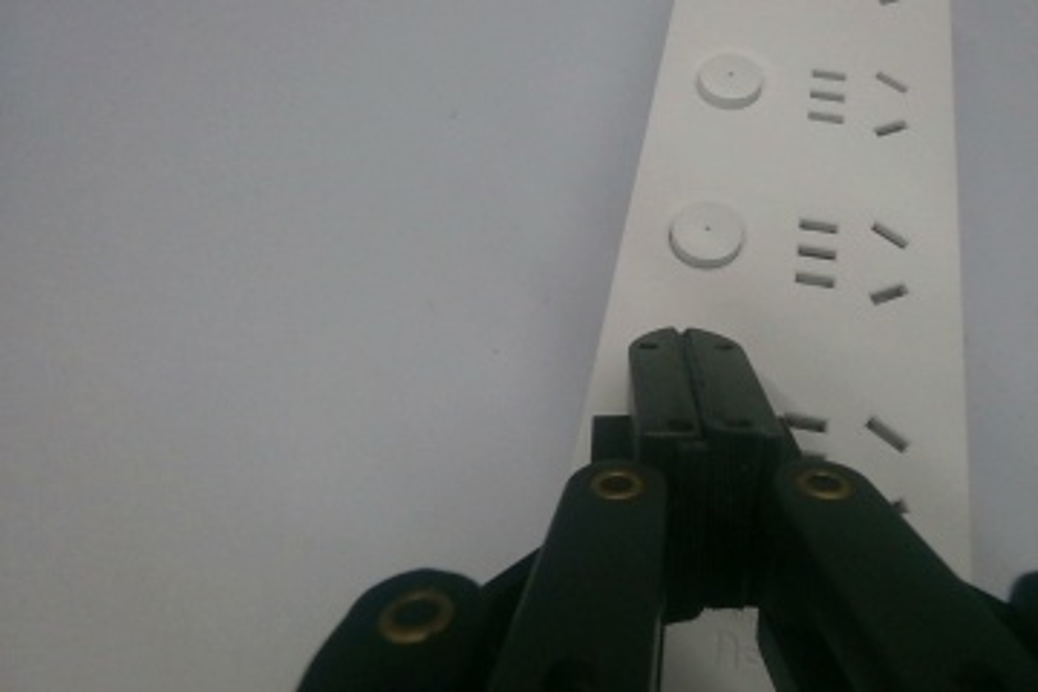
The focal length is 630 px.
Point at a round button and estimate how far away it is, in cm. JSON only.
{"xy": [707, 226], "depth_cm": 12.6}
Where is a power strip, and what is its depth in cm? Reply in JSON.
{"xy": [791, 246], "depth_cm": 12.5}
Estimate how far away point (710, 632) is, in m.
0.080
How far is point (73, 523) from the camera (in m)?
0.134
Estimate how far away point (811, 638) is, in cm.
6.4
